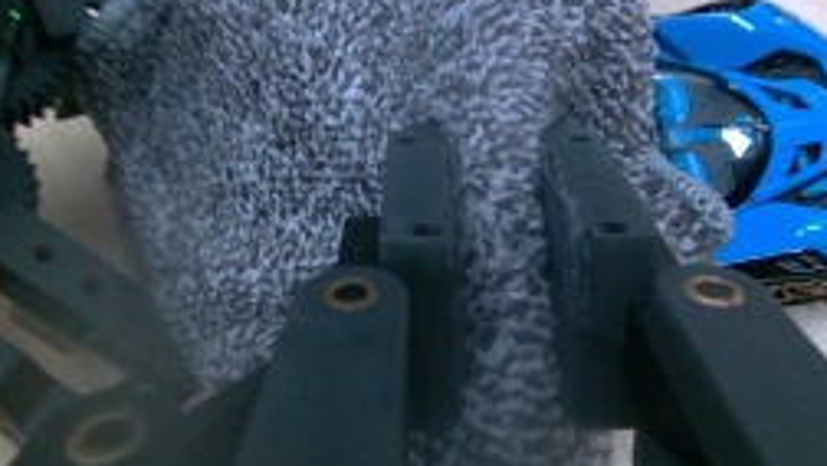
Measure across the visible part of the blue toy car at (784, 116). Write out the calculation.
Actual size: about 6.5 cm
Opposite edges: (781, 12), (792, 301)
Apparent size = sqrt((792 - 781)^2 + (301 - 12)^2) = 289 px
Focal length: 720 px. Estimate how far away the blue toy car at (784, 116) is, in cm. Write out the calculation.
Distance from the camera = focal length * actual size / apparent size = 720 * 6.5 / 289 = 16.2 cm
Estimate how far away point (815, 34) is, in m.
0.162
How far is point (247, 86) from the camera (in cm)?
10.7
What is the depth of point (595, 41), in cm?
10.2
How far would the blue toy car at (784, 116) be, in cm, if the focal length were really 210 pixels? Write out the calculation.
Distance from the camera = focal length * actual size / apparent size = 210 * 6.5 / 289 = 4.7 cm
